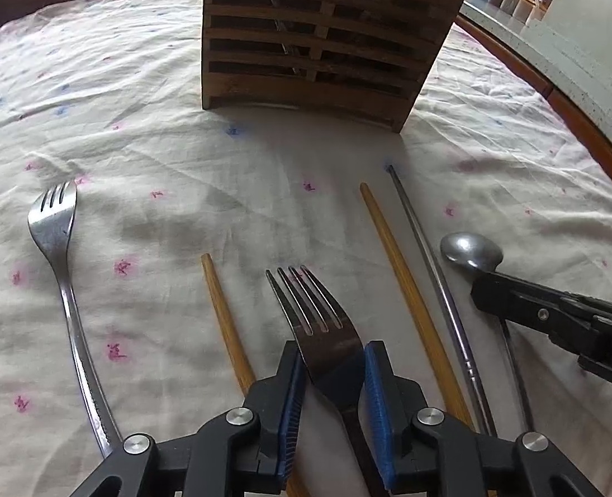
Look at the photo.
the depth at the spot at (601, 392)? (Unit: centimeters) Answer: 13.8 centimeters.
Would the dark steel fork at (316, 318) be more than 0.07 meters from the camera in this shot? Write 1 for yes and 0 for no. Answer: 1
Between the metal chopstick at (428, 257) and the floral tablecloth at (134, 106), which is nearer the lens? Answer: The metal chopstick.
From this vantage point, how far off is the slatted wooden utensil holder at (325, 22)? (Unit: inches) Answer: 7.0 inches.
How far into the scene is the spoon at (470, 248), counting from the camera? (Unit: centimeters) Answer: 17.8 centimeters.
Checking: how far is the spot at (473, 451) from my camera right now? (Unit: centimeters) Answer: 6.0 centimeters.
